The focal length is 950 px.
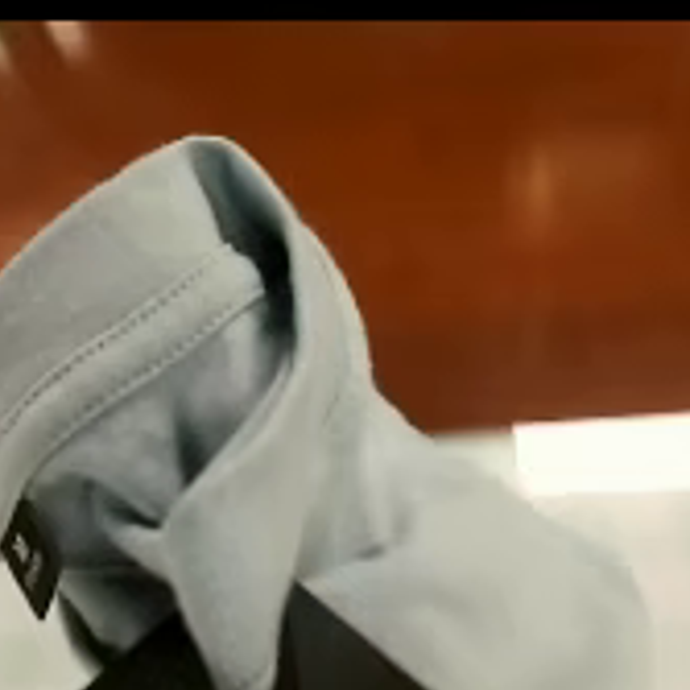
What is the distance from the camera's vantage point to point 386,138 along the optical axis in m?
0.755

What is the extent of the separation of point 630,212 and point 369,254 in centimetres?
18.6

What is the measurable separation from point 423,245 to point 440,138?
86 millimetres

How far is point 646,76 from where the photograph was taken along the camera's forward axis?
0.741 meters

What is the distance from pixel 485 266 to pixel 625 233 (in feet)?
0.324

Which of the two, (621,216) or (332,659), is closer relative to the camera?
(332,659)

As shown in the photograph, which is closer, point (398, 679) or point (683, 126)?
point (398, 679)

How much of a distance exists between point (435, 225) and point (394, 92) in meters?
0.114

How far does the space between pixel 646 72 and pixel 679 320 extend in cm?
19.0

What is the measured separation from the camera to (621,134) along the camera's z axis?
0.730 meters

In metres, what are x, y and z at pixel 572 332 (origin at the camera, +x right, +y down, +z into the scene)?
(0.160, -0.008, 0.699)

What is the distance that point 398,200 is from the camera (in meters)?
0.742

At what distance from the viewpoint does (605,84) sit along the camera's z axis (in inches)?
29.22

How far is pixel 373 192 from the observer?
746mm

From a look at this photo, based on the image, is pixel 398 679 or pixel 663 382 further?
pixel 663 382

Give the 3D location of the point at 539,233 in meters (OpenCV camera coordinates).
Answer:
(0.140, -0.080, 0.720)

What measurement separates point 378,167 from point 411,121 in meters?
0.043

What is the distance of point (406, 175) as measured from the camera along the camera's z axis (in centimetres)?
74.6

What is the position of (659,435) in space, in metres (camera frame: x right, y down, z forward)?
(0.214, 0.064, 0.677)

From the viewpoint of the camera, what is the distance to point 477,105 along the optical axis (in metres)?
0.752

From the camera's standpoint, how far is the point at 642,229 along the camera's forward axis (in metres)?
0.709
